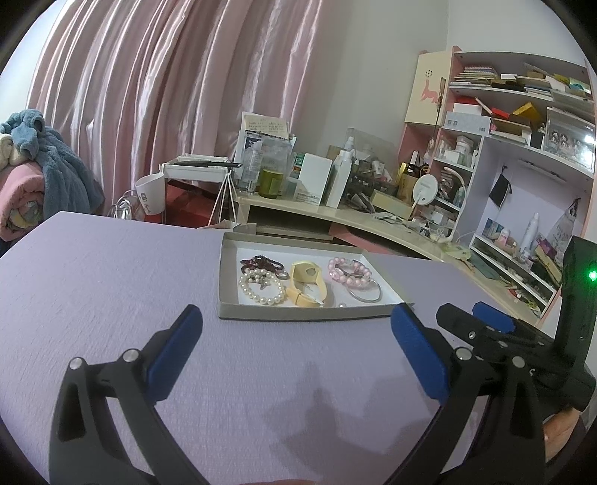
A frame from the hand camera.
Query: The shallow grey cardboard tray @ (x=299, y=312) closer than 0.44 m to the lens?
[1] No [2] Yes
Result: [2]
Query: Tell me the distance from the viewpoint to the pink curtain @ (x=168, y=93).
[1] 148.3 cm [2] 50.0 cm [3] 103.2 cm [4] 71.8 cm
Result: [4]
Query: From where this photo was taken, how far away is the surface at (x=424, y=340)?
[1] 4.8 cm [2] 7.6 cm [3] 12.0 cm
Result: [2]
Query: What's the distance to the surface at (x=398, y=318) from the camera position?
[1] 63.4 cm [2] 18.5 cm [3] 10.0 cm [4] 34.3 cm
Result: [3]
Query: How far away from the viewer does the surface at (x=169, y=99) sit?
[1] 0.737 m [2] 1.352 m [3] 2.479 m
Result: [1]
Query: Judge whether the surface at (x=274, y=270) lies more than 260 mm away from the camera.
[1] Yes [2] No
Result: [1]
